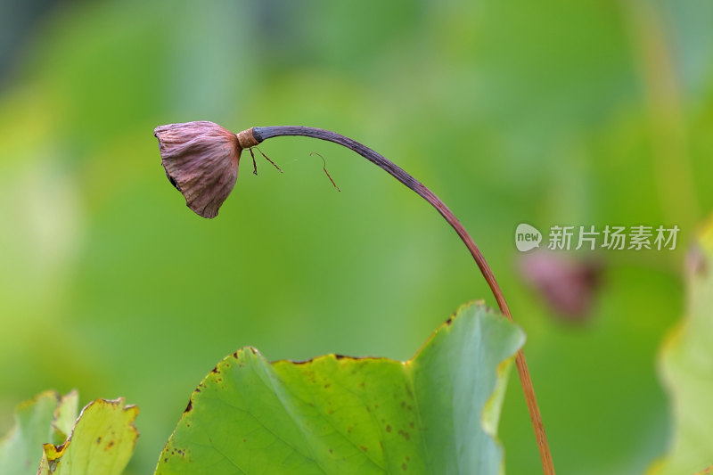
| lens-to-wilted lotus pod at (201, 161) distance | 1103 mm. |
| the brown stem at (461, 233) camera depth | 1114 mm. |
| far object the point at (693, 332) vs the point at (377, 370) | The point at (693, 332). |
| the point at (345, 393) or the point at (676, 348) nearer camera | The point at (345, 393). |
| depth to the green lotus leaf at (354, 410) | 1200 mm. |
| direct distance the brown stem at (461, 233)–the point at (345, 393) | 180 mm. |
